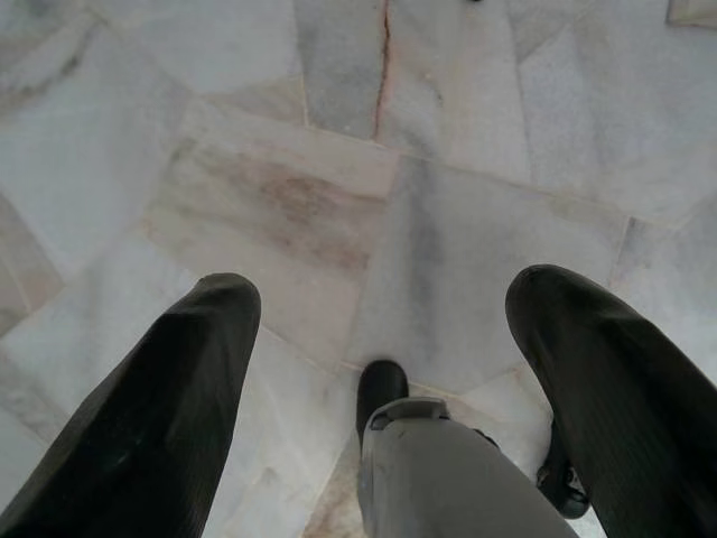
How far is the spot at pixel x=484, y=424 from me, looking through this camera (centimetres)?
63.1 cm

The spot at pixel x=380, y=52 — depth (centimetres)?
68.6 cm

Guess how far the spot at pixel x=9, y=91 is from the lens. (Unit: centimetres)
69.7 cm

